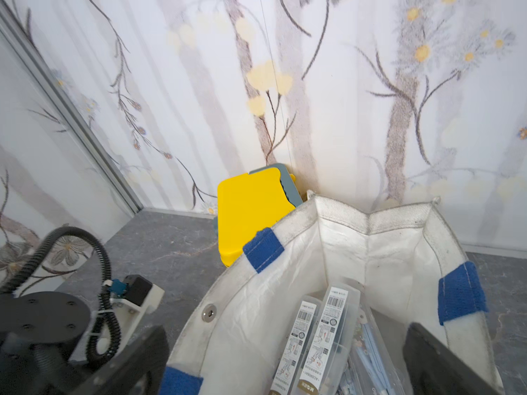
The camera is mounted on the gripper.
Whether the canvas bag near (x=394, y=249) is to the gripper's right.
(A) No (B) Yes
(B)

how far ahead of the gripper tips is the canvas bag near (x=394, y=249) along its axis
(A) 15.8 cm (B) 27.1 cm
(A)

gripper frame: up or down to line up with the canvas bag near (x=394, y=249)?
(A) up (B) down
(B)

